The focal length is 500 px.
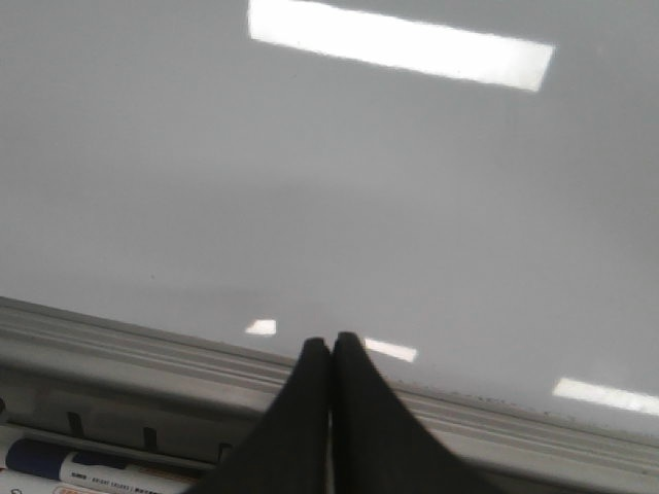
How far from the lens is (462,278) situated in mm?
212

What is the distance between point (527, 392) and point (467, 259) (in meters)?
0.063

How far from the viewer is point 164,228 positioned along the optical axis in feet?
0.699

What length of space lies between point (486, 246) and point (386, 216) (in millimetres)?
43

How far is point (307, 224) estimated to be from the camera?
0.213 m

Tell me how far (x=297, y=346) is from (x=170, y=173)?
0.091m

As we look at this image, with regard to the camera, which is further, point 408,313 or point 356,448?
point 408,313

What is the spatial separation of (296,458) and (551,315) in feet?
0.564

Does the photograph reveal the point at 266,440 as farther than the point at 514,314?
No

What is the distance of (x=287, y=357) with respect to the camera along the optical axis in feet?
0.684

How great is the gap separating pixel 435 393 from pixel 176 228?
12.6 centimetres

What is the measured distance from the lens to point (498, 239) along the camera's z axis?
0.689ft

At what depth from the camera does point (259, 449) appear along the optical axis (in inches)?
2.82

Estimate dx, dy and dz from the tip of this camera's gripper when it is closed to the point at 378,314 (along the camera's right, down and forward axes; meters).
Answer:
(0.018, 0.002, 0.098)

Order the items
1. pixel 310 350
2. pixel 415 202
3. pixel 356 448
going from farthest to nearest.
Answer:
1. pixel 415 202
2. pixel 310 350
3. pixel 356 448

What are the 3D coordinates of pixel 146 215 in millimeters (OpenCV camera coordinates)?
(-79, -9, 213)

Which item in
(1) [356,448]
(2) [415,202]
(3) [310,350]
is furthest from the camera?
(2) [415,202]

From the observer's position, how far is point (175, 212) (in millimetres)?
212

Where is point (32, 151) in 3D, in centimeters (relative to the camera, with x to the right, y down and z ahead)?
(-12.4, -3.5, 21.0)

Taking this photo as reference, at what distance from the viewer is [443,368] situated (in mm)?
217

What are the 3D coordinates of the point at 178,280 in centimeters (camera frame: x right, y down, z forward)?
(-6.6, 1.9, 21.5)

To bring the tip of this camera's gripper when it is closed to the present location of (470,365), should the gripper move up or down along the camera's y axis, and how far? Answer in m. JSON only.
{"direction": "down", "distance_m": 0.023}

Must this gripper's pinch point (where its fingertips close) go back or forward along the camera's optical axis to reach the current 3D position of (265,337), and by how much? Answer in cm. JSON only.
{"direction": "forward", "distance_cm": 10.1}

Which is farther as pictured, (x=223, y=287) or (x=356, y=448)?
(x=223, y=287)

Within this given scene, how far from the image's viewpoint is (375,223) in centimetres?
21.2

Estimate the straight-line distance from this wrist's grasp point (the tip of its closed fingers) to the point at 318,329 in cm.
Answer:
10.1

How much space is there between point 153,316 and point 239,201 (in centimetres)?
6.2
